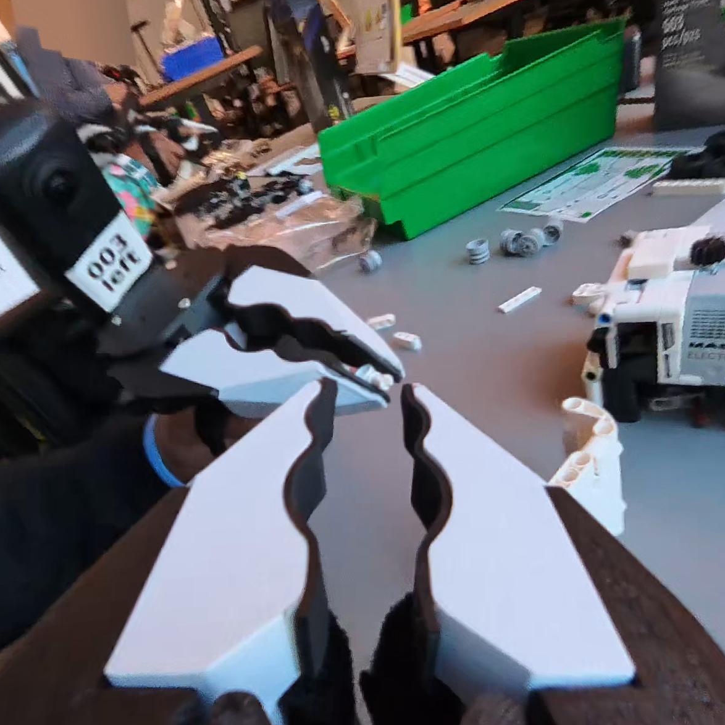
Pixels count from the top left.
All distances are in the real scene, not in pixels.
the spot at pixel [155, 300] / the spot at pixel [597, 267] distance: 30cm
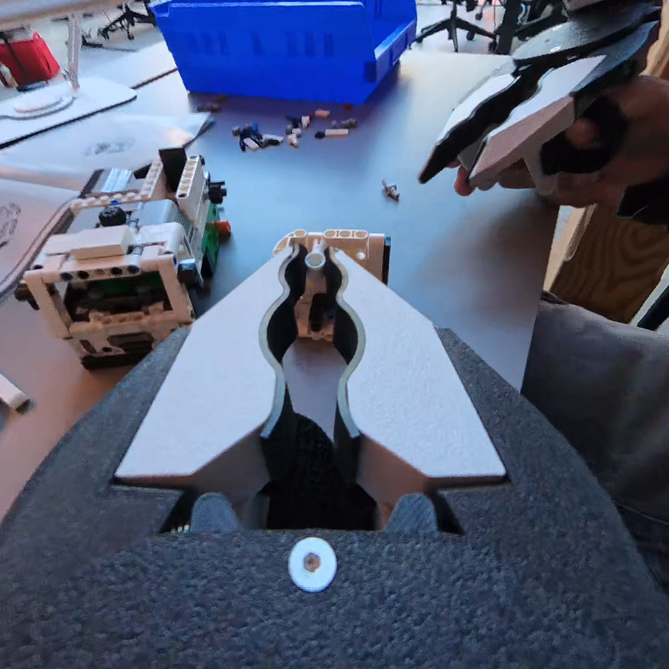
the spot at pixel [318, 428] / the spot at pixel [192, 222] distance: 15cm
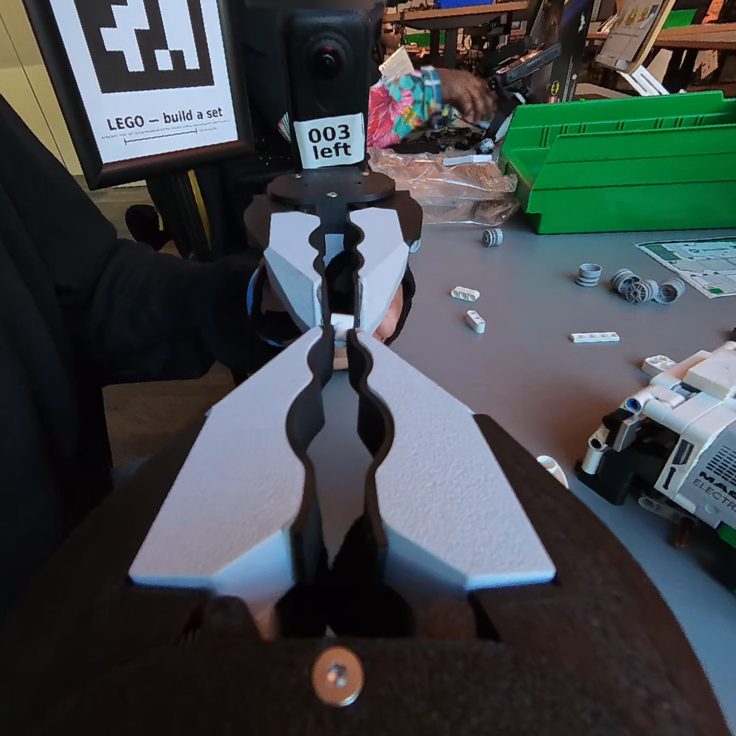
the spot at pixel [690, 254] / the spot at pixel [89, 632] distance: 54cm
